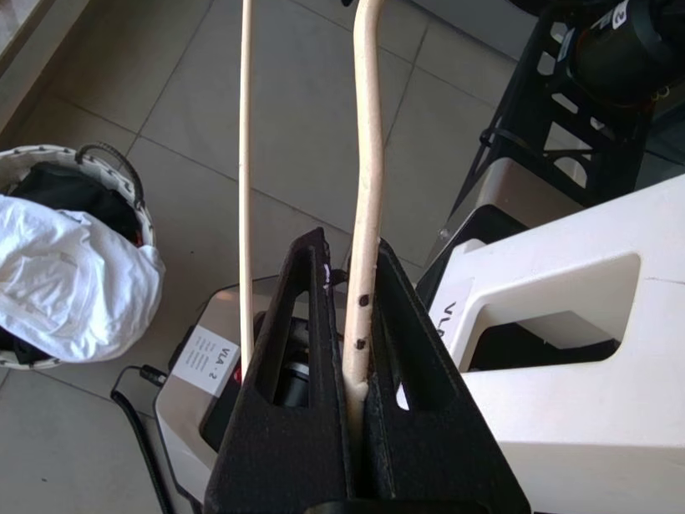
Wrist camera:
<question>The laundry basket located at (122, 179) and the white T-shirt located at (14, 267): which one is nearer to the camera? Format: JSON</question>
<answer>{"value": "white T-shirt"}</answer>
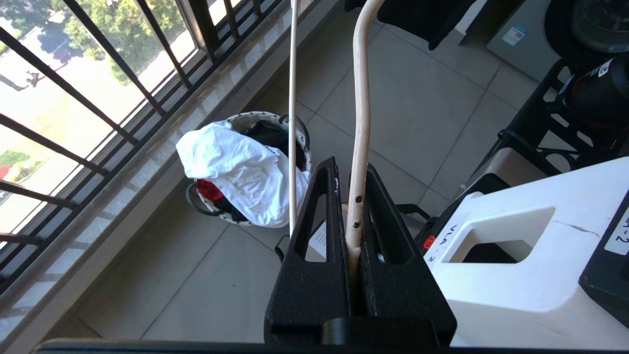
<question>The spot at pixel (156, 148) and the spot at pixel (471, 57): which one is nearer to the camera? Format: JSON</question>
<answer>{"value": "spot at pixel (156, 148)"}</answer>
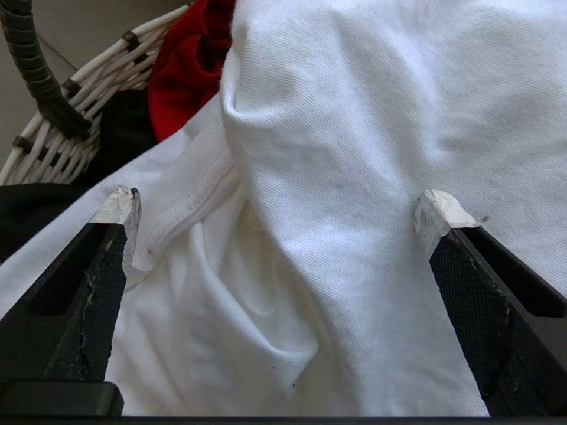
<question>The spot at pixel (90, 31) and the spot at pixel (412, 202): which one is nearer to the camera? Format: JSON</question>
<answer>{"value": "spot at pixel (412, 202)"}</answer>
